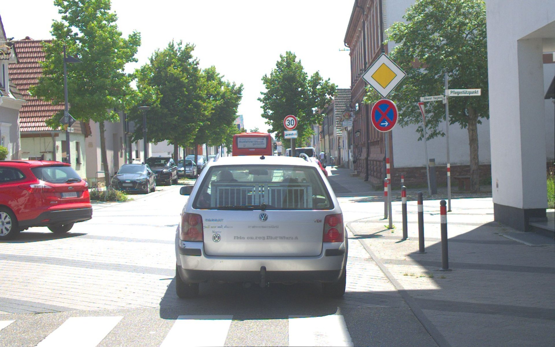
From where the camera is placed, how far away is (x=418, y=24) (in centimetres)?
3259

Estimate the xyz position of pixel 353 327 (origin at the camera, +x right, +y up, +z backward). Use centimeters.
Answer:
(67, -134, -848)

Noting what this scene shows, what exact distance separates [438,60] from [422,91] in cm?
135

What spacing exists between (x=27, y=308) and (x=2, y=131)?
28.1 meters

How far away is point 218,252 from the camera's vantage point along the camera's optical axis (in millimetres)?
9021

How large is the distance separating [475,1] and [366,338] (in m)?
25.8

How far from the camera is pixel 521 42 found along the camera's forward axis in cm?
1676

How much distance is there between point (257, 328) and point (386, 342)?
120 cm

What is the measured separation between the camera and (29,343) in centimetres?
808

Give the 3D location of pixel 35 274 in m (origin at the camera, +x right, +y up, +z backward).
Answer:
(-3.09, -1.33, -12.76)

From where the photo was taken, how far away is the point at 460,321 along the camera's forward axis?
8.61m

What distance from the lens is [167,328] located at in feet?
28.1

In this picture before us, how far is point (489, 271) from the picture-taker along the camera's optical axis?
11.7 m

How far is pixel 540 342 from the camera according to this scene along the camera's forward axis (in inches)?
295

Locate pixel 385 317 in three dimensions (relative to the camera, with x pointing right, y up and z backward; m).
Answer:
(0.99, -1.33, -8.97)

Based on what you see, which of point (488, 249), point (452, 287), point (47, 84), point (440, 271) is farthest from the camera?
point (47, 84)

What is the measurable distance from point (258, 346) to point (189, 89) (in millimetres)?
56060

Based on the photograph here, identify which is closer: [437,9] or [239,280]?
[239,280]

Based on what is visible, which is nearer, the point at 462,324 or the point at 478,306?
the point at 462,324

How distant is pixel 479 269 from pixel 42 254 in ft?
22.6

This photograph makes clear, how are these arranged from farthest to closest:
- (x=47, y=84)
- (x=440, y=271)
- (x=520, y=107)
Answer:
1. (x=47, y=84)
2. (x=520, y=107)
3. (x=440, y=271)

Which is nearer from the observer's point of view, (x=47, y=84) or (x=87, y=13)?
(x=87, y=13)

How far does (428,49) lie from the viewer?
32699 mm
